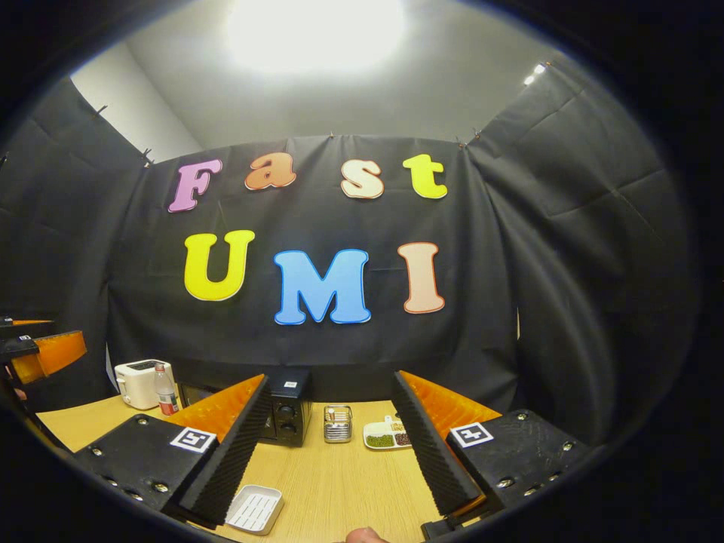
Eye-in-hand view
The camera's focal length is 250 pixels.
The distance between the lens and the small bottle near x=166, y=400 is 16 in.
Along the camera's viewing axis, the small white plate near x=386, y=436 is 19 in out.
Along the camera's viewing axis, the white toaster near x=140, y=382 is 17 in out.
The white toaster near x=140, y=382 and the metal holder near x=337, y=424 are 24 in apart.
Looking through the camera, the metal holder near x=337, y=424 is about 20 in away.
